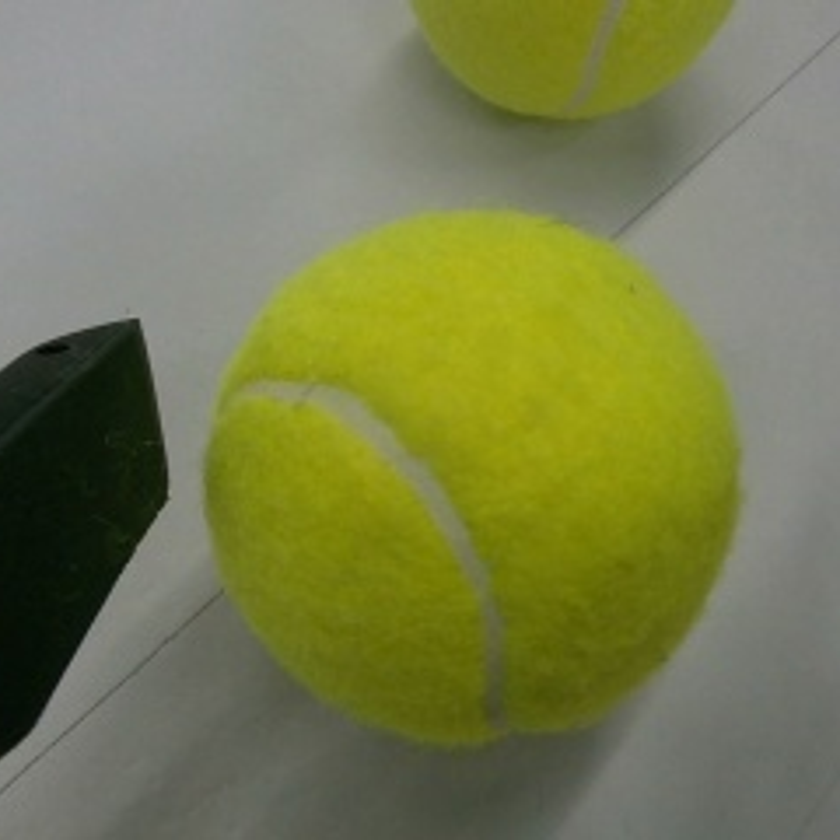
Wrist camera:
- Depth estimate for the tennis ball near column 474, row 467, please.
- About 0.069 m.
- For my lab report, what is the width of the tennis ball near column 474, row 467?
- About 0.057 m.
